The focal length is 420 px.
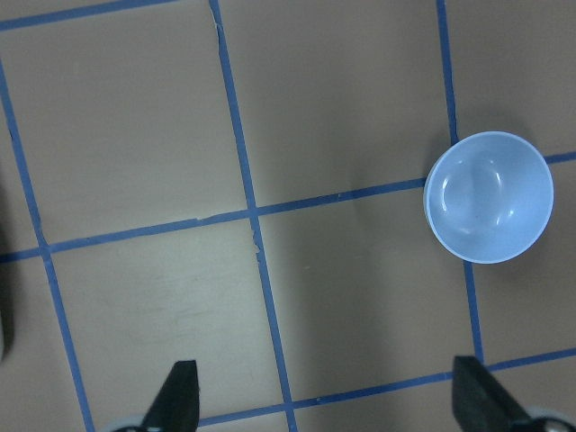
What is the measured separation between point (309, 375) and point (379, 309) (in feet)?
0.383

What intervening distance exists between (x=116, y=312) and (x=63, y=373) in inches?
3.88

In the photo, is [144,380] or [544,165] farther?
[144,380]

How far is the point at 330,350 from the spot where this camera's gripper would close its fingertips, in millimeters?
356

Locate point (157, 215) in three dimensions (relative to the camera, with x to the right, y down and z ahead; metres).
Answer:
(-0.149, -0.002, 0.471)

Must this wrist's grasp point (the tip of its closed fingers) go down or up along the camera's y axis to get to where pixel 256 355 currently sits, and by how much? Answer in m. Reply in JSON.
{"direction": "down", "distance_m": 0.107}

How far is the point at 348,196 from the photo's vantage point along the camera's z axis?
0.477 m

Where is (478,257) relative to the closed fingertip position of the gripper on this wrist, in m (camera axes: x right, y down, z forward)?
(0.186, -0.015, 0.281)

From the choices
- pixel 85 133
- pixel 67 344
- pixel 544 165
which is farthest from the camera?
pixel 67 344

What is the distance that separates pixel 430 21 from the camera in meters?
0.455

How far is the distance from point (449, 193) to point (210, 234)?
0.278m

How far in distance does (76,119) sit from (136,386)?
12.39 inches

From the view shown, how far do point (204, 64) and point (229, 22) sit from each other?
0.051 metres

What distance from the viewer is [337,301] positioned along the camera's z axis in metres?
0.492

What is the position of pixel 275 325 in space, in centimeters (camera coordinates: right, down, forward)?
(-1.7, 12.7, 49.3)

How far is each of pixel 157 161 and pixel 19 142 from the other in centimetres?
15.1

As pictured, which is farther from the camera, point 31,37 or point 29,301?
point 29,301

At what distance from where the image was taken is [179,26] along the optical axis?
445 mm

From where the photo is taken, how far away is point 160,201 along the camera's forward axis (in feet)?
1.538

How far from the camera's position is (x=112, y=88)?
1.479ft

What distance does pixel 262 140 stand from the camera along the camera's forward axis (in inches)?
18.29

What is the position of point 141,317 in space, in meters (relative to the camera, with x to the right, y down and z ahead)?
(-0.173, 0.116, 0.485)

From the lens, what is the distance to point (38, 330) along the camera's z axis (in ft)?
1.583

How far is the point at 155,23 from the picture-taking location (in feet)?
1.455

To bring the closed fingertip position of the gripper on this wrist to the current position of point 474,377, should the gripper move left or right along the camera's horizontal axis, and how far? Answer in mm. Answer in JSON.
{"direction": "right", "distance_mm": 44}

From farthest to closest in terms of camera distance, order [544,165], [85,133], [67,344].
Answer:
[67,344]
[85,133]
[544,165]
